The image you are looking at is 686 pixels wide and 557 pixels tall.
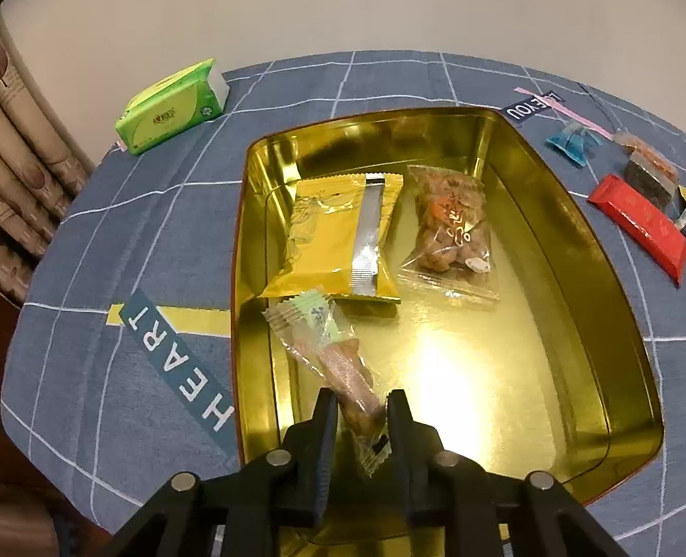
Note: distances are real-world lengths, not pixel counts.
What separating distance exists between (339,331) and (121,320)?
17.9 cm

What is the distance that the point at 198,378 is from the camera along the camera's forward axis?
0.534 feet

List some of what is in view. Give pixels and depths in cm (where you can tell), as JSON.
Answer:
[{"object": "gold tin", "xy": [616, 287], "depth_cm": 10.7}, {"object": "clear-wrapped snack", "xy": [334, 354]}]

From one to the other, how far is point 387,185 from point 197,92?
0.267 metres

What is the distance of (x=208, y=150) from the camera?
0.283 m

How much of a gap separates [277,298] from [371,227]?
0.063 m

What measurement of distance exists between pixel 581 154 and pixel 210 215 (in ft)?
1.071

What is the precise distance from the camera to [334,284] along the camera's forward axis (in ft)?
0.512

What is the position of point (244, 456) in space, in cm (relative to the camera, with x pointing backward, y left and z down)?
(-9.4, 3.6, 6.1)

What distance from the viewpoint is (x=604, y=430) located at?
0.365ft

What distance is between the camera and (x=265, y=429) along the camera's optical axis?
0.393 feet

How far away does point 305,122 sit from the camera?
0.280 m

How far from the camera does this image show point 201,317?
0.601ft

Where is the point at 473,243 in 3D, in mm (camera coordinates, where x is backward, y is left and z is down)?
(-164, -72, -20)

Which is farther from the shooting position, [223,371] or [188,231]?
[188,231]

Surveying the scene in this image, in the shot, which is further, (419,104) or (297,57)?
(297,57)

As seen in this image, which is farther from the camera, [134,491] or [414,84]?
[414,84]

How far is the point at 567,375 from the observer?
13.3 centimetres
